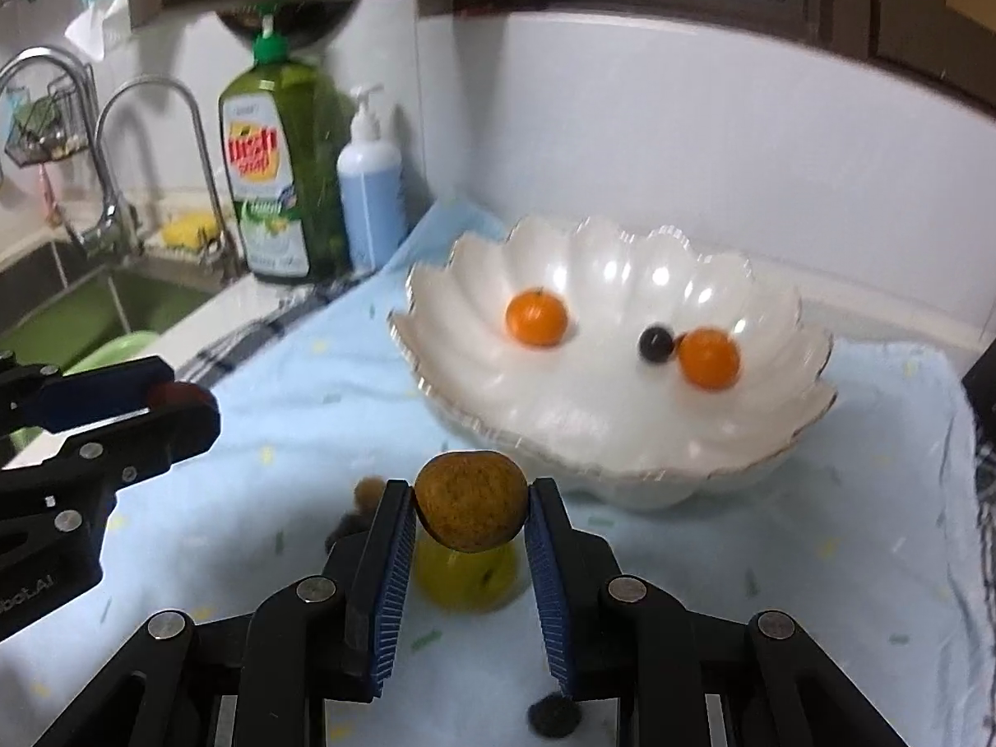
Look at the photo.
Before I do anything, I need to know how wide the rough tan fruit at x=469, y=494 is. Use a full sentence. The physical width of the rough tan fruit at x=469, y=494 comes out to 0.025 meters.
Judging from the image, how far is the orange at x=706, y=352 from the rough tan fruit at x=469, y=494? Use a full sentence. The real-world distance between the orange at x=706, y=352 and the rough tan fruit at x=469, y=494 is approximately 0.264 meters.
